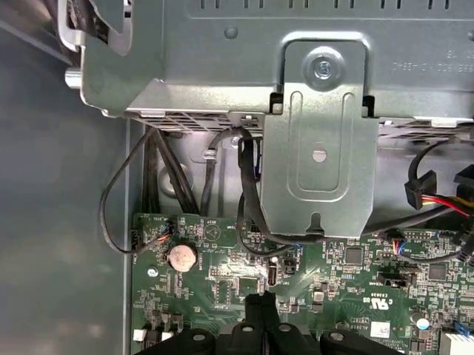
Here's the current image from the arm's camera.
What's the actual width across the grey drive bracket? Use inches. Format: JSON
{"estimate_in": 1.9}
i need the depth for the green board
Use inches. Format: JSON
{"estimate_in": 8.3}
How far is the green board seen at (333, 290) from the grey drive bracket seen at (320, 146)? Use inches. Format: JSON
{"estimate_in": 5.1}
